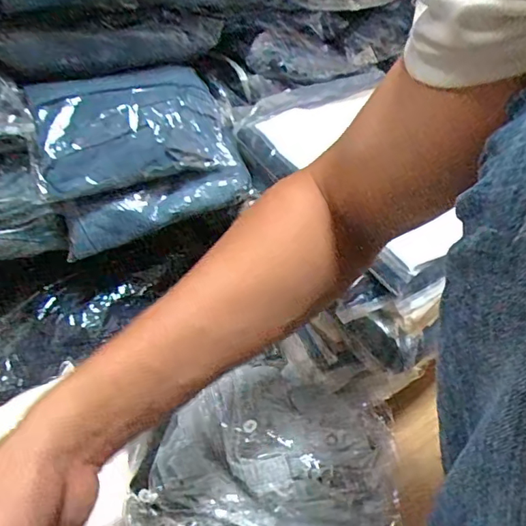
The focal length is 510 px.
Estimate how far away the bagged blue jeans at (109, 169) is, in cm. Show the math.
Edges: (38, 184), (221, 114)
Physical size ≈ 21.8 cm
Size in pixels = √((221 − 38)² + (184 − 114)²) = 196 px
Distance from the camera = focal length × physical size ÷ size in pixels = 510 × 21.8 ÷ 196 = 56.7 cm
